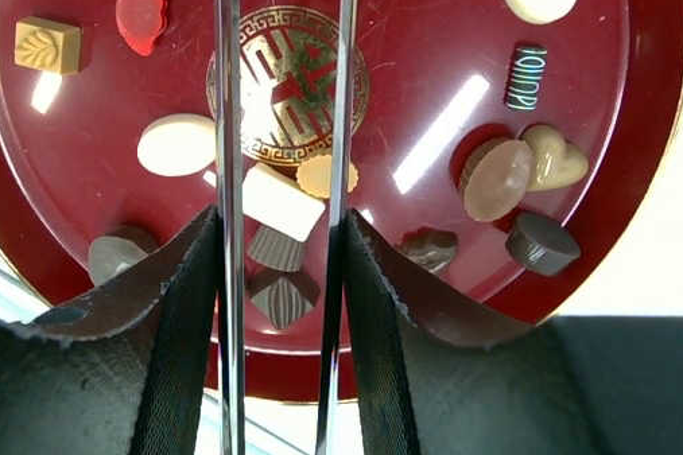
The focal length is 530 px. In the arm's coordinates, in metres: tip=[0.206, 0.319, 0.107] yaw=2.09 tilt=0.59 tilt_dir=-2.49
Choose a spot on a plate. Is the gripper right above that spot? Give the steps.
Plate: pixel (423, 35)
Going straight down, the gripper lands at: (302, 139)
Offset right in the image ≈ 0.049 m
Offset up in the image ≈ 0.046 m
Image right, in the arm's axes = (cos(yaw), sin(yaw)) = (cos(2.09), sin(2.09)) = (-0.496, 0.868)
Image up, in the arm's axes = (-sin(yaw), cos(yaw)) = (-0.868, -0.496)
Move = offset right × image right + offset up × image up = 0.049 × (-0.496, 0.868) + 0.046 × (-0.868, -0.496) = (-0.064, 0.020) m
Goal = tip + move = (0.206, 0.319) + (-0.064, 0.020) = (0.142, 0.339) m
Distance to move = √((-0.064)² + 0.020²) = 0.067 m
Lined up (within 0.02 m)? 0.067 ≥ 0.02, so no
